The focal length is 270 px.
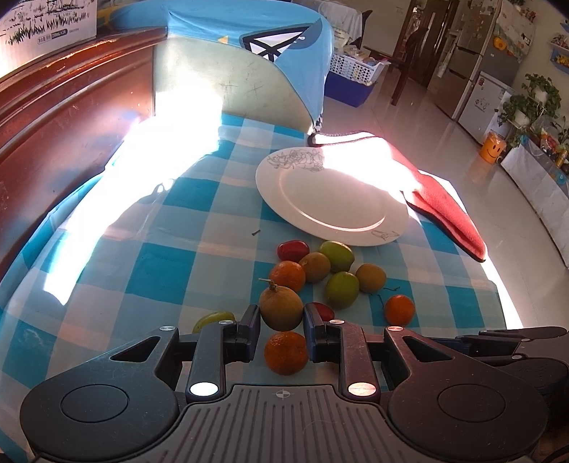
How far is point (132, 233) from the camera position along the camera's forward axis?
250 millimetres

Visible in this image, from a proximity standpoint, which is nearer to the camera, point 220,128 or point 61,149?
point 61,149

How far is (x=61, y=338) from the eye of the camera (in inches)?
6.24

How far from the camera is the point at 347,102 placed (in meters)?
1.733

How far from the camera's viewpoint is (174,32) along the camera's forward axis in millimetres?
355

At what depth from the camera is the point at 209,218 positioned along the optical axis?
28.4 centimetres

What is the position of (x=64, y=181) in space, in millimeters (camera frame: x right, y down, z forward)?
(-267, -66, 244)

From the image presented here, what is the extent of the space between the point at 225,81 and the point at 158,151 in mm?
185

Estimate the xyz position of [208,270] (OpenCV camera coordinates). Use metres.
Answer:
(-0.070, 0.036, 0.239)

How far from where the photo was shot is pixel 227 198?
1.027 feet

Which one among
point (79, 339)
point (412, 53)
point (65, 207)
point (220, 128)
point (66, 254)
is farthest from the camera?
point (412, 53)

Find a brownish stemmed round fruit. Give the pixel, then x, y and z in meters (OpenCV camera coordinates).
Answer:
(281,307), at (-0.002, 0.042, 0.145)

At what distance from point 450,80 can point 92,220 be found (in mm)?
3708

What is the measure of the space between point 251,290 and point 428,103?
3443 millimetres

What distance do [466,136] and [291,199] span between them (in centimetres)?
283.0

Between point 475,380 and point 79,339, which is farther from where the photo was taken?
point 79,339

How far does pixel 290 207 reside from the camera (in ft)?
1.000

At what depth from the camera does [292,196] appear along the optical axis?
1.083 ft
